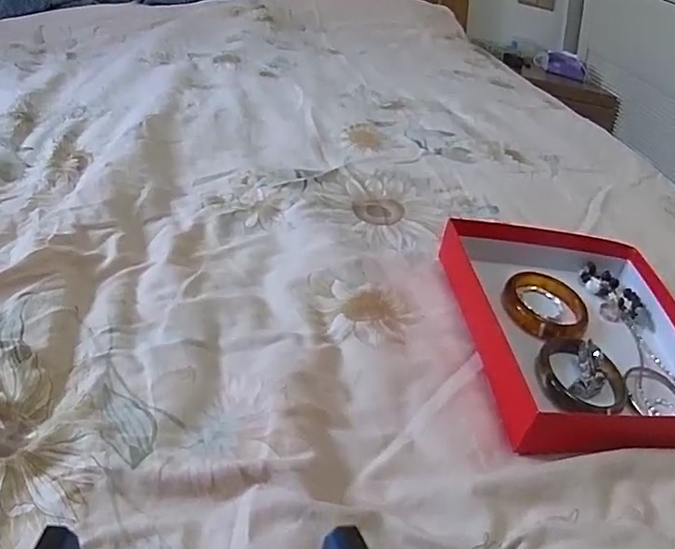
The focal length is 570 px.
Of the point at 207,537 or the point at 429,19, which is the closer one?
the point at 207,537

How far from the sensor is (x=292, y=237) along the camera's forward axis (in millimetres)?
495

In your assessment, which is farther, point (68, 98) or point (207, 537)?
point (68, 98)

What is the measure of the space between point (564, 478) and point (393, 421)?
0.113 m

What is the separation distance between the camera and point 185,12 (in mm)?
1325

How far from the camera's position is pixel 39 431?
29.3 cm

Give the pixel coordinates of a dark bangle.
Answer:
[550,377]

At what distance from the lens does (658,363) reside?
16.92 inches

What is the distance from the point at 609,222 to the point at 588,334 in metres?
0.217

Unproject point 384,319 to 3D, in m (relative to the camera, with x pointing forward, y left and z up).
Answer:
(0.420, -0.035, -0.032)

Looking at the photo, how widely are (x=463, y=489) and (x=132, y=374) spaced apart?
0.715ft

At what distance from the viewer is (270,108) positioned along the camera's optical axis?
79.4 centimetres

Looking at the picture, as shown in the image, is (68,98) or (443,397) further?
(68,98)

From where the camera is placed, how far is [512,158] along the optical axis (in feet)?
2.398

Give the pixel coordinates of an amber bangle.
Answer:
(519, 314)

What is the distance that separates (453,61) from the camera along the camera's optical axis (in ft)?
4.209

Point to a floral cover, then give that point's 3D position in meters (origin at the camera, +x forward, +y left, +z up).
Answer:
[118,321], at (0.388, 0.157, -0.032)

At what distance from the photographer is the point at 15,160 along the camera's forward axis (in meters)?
0.605

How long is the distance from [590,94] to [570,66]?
128 millimetres

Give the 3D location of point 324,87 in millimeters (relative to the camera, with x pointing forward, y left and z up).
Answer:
(917, 10, 310)

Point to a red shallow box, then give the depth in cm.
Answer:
[482,340], 38.7 cm
